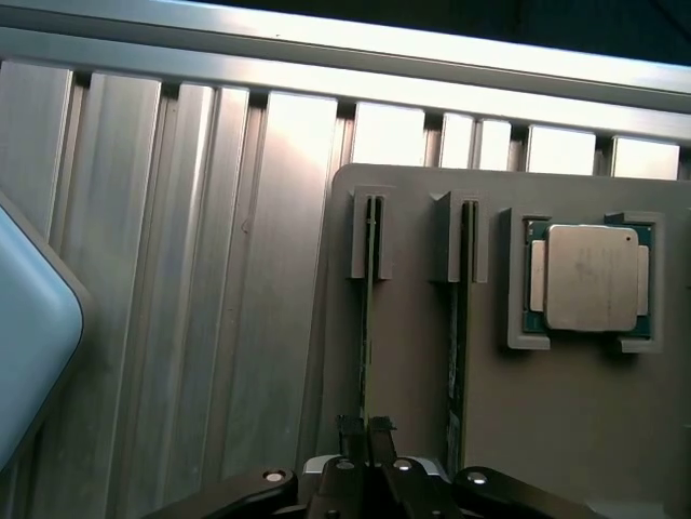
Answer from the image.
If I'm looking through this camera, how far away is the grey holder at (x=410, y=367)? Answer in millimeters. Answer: 182 millimeters.
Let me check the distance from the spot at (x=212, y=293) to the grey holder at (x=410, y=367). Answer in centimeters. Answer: 9.3 centimeters.
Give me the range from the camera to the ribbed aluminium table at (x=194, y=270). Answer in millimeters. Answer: 190 millimeters.
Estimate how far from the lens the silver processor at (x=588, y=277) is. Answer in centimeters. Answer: 17.1 centimeters.
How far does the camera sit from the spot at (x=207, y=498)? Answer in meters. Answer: 0.082 meters.
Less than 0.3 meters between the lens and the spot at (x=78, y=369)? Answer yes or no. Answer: Yes.
